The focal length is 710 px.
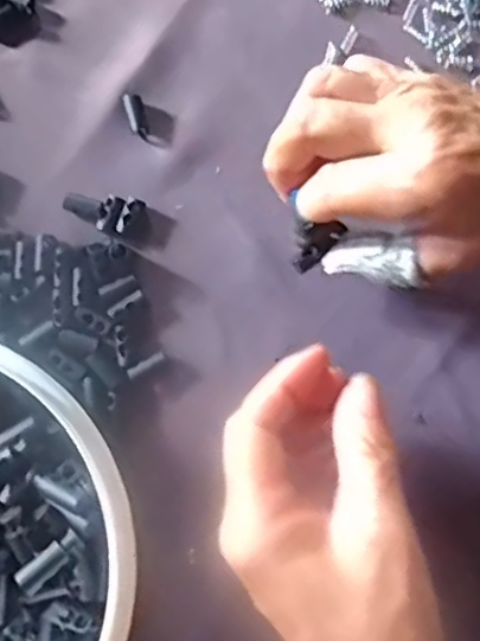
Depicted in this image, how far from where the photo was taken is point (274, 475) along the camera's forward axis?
0.26 metres

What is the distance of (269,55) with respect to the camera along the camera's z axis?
0.34 meters

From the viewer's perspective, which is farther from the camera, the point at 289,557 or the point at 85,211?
the point at 85,211

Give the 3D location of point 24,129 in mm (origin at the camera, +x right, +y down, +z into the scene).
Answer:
(-106, -94, 337)

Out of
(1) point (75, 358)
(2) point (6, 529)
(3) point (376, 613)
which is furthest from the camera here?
(1) point (75, 358)

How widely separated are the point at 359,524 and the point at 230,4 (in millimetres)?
250

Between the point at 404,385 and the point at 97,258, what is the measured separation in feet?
0.49

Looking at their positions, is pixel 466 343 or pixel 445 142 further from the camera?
pixel 466 343

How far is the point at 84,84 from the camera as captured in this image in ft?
1.11

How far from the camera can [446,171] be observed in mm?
245

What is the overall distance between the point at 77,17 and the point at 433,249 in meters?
0.21

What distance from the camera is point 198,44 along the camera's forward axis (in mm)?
338

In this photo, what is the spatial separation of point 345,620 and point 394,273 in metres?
0.13

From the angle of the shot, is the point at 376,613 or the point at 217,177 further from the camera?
the point at 217,177

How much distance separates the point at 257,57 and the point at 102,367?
0.550 ft

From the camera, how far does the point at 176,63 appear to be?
1.106 feet

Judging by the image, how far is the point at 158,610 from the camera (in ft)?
1.07

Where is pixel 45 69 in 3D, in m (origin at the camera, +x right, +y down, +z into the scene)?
(-0.097, -0.125, 0.339)

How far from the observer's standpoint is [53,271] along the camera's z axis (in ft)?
1.06

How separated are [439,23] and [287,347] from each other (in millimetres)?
178

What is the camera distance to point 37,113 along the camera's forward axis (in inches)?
13.29

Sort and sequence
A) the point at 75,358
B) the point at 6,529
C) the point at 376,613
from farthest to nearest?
1. the point at 75,358
2. the point at 6,529
3. the point at 376,613

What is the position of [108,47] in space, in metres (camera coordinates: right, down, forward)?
(-0.066, -0.136, 0.339)
